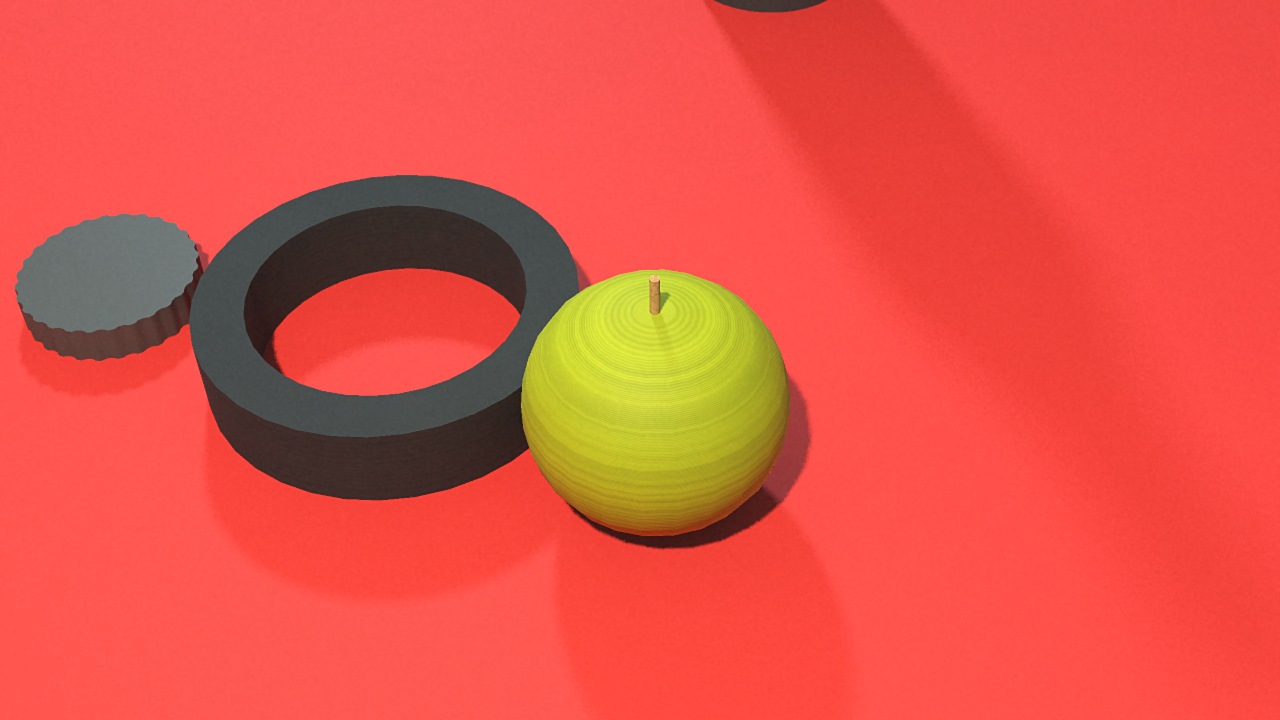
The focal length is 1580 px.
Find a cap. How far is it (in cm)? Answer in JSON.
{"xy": [109, 286], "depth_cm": 45.0}
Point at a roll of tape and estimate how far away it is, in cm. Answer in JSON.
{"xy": [345, 247], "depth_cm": 45.9}
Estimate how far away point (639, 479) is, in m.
0.360
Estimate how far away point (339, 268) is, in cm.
46.3
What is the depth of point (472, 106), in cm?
52.9
